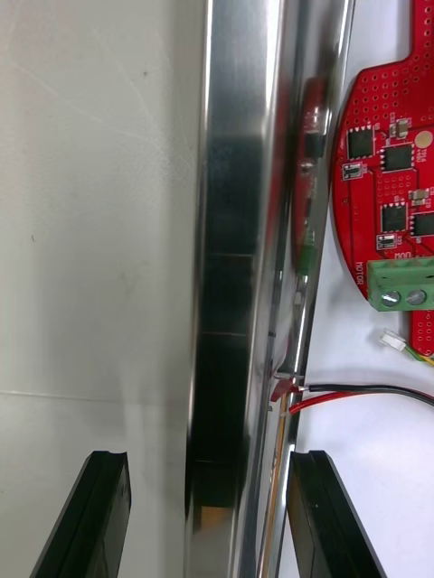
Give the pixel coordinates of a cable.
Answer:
[362,390]

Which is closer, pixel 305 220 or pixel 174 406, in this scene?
pixel 305 220

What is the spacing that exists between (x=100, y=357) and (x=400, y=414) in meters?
0.089

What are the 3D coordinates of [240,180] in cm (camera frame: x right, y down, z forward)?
(0.5, -1.7, 5.5)

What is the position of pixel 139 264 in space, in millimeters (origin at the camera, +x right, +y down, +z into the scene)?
(-18, -6, 95)

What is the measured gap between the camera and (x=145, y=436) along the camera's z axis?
0.111m

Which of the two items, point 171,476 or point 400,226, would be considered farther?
point 171,476

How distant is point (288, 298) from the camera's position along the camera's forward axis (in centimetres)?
9.1

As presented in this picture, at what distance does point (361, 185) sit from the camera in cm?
8.2

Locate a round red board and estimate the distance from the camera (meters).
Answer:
(389, 172), 0.080 meters

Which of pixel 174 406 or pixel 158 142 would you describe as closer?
pixel 158 142

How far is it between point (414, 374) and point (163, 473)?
0.083 meters

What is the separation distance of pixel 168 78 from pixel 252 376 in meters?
0.069

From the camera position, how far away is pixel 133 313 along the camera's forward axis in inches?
3.89

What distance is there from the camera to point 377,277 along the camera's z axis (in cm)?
7.9

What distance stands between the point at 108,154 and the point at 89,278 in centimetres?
3.2

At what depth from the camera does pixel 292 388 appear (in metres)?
0.101

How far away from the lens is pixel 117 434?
0.112 m

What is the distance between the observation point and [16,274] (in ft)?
0.317
